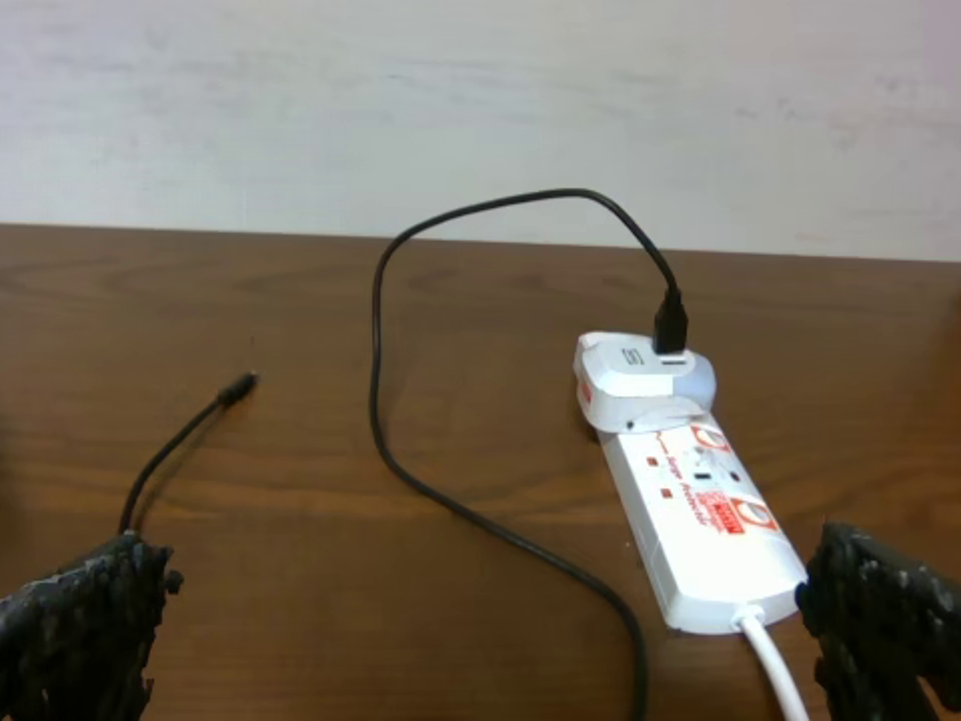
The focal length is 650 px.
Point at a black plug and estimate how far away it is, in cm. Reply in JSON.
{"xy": [671, 319], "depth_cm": 33.9}
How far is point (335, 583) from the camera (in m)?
0.283
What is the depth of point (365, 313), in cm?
48.6
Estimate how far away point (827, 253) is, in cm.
63.2
